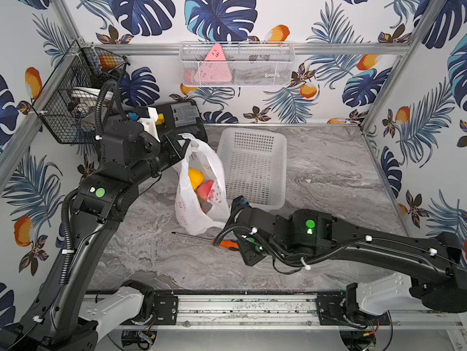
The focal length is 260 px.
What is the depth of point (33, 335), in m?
0.364
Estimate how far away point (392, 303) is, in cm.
55.1
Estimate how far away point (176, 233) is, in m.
0.906
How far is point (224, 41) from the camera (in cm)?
93.7
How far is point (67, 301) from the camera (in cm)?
38.3
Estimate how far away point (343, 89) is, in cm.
112.8
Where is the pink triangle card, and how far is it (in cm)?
(214, 67), 94.7 cm
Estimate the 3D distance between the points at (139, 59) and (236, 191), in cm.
63.5
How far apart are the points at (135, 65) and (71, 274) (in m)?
0.836
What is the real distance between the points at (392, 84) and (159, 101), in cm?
97.4
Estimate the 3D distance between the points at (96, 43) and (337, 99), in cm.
100.5
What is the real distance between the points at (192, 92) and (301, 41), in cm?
48.2
